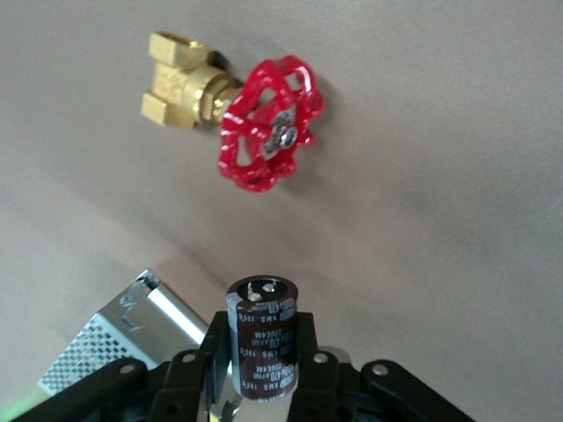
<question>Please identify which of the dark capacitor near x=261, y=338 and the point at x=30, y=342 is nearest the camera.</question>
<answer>The dark capacitor near x=261, y=338</answer>
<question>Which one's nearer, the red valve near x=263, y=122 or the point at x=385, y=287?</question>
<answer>The red valve near x=263, y=122</answer>
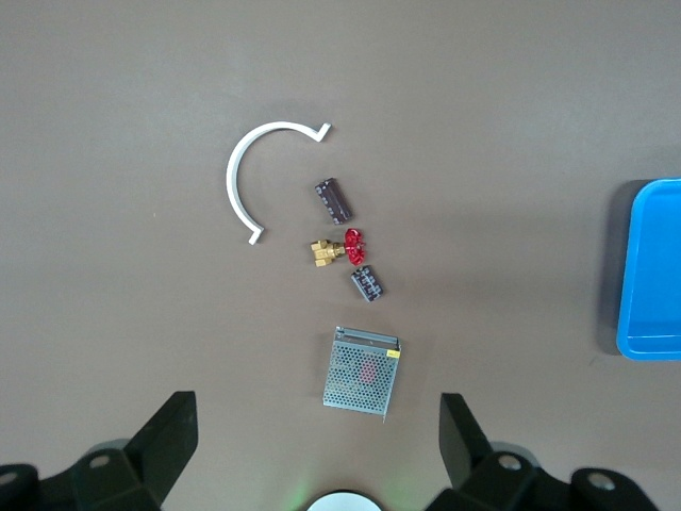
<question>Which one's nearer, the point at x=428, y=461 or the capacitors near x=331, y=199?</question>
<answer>The capacitors near x=331, y=199</answer>
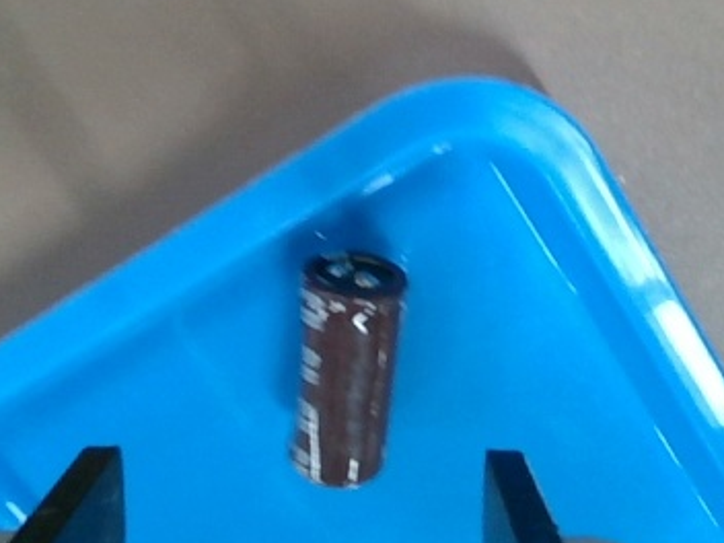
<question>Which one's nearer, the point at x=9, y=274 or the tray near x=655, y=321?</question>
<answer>The tray near x=655, y=321</answer>
